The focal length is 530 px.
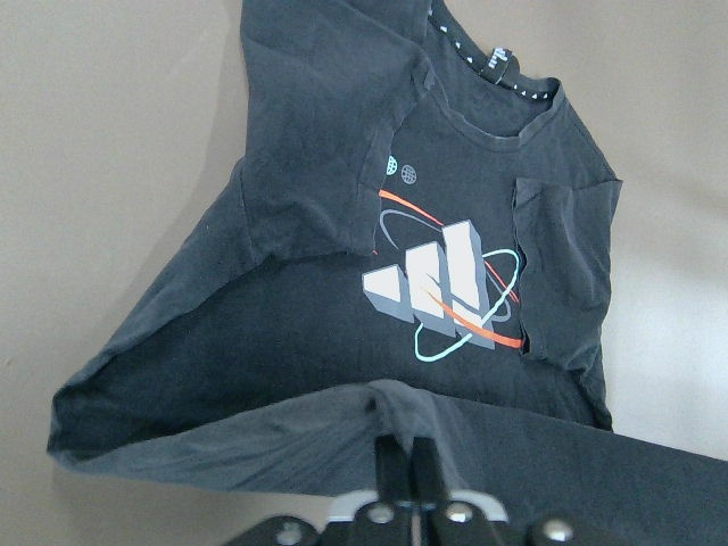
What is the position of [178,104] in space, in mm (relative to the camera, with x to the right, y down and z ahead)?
(-134, -118, 369)

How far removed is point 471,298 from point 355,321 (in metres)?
0.134

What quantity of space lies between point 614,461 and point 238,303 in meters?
0.266

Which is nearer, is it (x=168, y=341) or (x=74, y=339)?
(x=74, y=339)

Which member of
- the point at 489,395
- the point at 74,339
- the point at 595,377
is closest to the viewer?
the point at 74,339

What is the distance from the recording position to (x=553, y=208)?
0.549 meters

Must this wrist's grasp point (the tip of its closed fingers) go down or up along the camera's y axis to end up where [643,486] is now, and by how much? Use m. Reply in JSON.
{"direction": "down", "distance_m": 0.025}

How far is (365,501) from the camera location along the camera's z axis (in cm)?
12.2

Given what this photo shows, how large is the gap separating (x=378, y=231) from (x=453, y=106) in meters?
0.157

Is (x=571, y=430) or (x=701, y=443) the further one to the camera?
(x=701, y=443)

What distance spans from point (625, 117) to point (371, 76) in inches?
16.27

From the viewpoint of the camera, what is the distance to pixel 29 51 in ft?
1.060

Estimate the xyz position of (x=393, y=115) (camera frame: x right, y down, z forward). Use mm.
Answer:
(21, -140, 468)

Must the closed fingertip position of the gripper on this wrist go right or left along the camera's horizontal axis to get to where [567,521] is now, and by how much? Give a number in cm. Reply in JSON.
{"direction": "right", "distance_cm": 2.8}

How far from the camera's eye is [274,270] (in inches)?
15.74

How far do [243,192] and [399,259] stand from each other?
14.9cm

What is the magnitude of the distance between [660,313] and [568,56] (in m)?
0.355

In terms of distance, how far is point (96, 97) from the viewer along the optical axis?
13.45 inches

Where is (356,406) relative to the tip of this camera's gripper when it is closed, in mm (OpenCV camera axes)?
(-16, -15, 8)

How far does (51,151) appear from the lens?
32.7 cm

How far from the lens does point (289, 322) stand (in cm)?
40.4

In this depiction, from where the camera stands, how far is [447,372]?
489 millimetres

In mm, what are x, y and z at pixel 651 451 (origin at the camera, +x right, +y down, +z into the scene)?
(113, 72, 211)

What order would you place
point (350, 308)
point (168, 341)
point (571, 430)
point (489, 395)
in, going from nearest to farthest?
point (571, 430)
point (168, 341)
point (350, 308)
point (489, 395)

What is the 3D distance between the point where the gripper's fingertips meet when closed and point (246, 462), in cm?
6.3

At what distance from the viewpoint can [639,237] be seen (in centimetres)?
69.0
